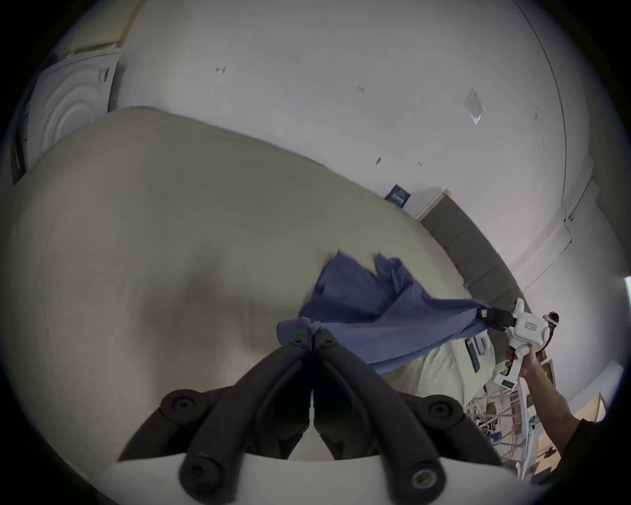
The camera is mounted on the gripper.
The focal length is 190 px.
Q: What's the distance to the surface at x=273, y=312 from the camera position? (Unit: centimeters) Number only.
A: 26.5
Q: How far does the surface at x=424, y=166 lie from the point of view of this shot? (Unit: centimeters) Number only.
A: 101.6
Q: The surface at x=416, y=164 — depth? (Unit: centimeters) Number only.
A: 100.6
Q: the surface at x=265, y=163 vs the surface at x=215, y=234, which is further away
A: surface at x=265, y=163
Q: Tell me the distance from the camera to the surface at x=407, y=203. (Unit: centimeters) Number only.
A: 122.7
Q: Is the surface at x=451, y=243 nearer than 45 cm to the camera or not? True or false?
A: False
